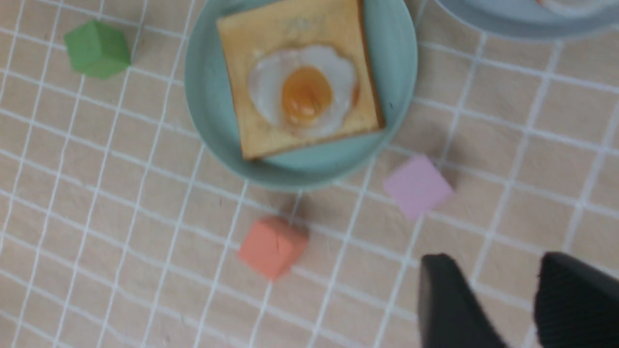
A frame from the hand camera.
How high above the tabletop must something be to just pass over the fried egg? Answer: 30 mm
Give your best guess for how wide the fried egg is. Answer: 86 mm
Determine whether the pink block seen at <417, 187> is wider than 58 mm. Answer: Nope
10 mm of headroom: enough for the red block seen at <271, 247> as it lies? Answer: Nope
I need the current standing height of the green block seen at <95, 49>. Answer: 34 mm
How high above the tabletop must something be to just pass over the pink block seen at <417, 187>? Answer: 33 mm
